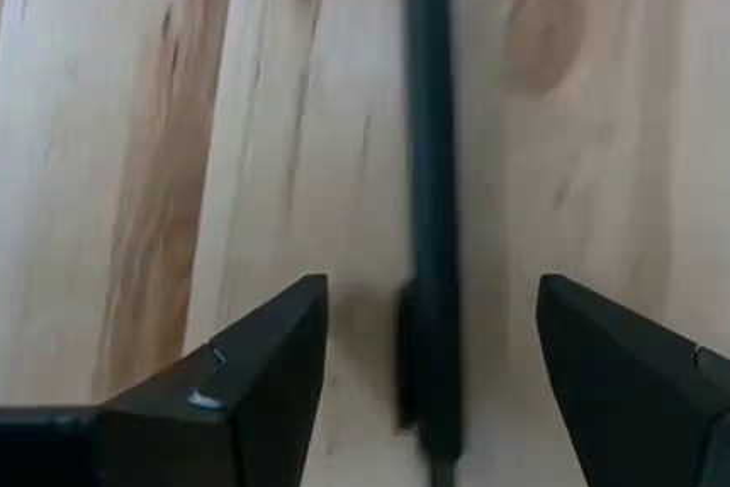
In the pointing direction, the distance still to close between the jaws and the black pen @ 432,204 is 0.7 centimetres.
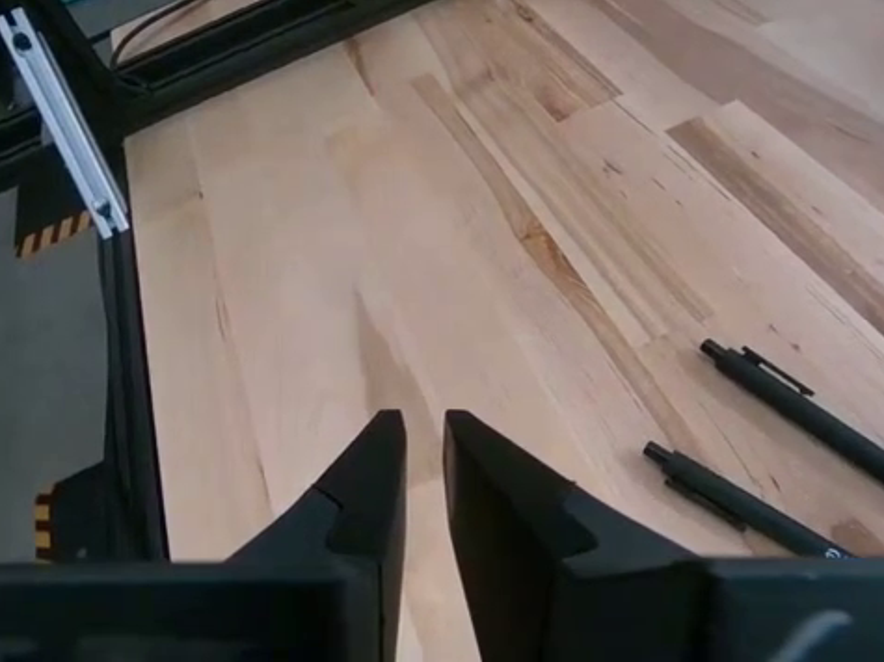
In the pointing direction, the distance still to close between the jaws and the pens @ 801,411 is 10.7 centimetres.
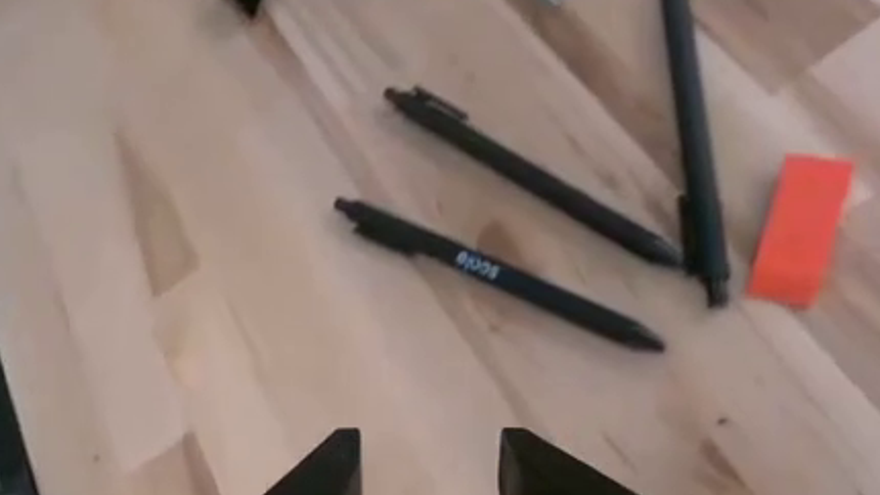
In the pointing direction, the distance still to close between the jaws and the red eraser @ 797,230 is 10.9 centimetres.
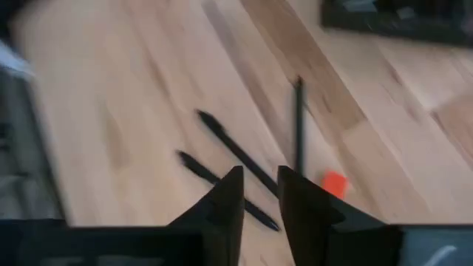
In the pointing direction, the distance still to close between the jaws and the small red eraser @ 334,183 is 9.9 centimetres.
